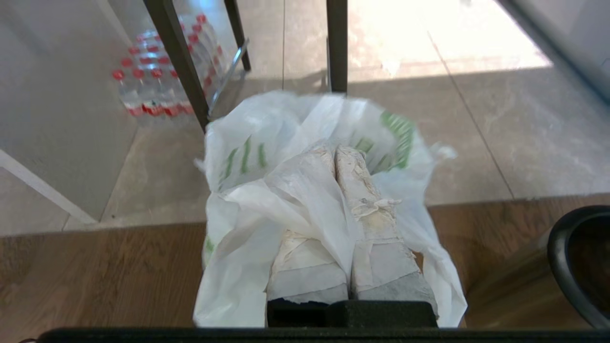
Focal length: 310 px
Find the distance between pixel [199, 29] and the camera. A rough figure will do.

roughly 1.04 m

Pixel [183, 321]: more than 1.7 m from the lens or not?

nope

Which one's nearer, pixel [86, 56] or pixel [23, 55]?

pixel [23, 55]

